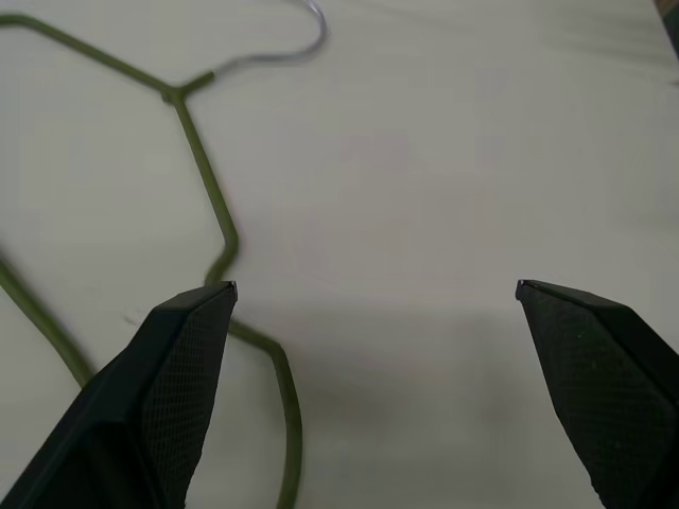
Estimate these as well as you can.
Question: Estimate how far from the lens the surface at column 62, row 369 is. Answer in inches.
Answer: Estimated at 4.3 in.

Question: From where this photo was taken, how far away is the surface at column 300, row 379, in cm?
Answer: The depth is 11.7 cm.

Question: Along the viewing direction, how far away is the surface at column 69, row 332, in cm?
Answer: About 11.4 cm from the camera.

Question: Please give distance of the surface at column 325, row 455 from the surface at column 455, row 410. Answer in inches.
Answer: roughly 1.4 in

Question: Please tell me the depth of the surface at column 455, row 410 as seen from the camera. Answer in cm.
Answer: Roughly 10.6 cm.

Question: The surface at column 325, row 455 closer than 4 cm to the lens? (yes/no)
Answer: No.

